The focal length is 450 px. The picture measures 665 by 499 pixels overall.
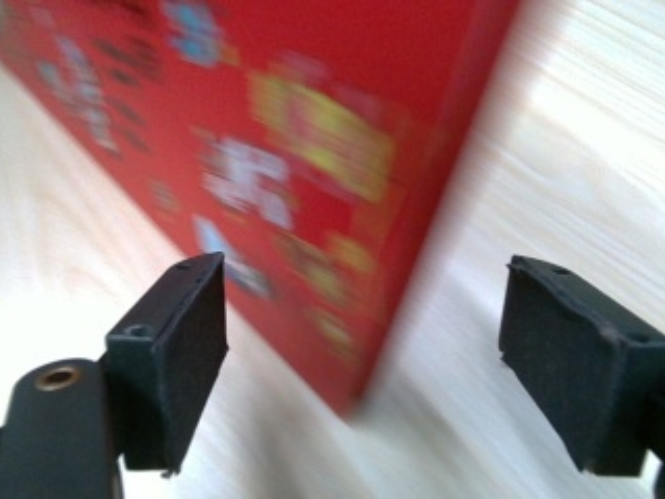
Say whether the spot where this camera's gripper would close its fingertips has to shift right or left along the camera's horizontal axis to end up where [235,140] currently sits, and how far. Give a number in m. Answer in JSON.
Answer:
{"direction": "left", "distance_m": 0.023}

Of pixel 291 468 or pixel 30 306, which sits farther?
pixel 30 306

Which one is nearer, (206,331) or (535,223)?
(206,331)

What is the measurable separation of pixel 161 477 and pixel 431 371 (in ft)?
0.247

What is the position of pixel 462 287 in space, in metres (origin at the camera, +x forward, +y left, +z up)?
(0.145, -0.041, -0.012)

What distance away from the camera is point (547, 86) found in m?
0.210

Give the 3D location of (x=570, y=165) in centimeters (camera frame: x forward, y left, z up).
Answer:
(18.0, -9.4, 3.3)

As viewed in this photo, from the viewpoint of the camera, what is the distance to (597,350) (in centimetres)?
6.8

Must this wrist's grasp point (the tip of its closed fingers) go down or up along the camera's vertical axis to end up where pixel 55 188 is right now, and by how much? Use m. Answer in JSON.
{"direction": "up", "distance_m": 0.029}

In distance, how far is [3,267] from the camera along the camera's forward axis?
14.2 cm

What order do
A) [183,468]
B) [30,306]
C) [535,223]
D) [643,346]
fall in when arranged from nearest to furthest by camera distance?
[643,346] < [183,468] < [30,306] < [535,223]

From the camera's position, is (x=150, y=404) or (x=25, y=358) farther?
(x=25, y=358)

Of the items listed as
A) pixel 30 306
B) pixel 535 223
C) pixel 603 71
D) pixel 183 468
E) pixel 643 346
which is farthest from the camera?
pixel 603 71

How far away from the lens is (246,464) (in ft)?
0.365

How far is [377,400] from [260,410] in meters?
0.031

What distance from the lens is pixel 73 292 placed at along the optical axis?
0.451ft

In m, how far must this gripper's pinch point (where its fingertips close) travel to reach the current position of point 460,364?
0.044

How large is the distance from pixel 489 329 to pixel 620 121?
12.6cm

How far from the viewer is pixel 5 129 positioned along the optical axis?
179mm

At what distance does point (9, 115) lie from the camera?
0.185m

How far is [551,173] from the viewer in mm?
177

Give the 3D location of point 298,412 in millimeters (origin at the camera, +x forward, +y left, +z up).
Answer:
(119, 9, -43)

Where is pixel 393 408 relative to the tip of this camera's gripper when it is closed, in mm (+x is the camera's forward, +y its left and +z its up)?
(9, -11, -36)

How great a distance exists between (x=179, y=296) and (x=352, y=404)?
6.0 cm

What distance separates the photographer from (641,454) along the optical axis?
6.8 centimetres

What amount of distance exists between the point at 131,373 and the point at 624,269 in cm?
15.3

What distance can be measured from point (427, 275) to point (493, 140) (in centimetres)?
7.6
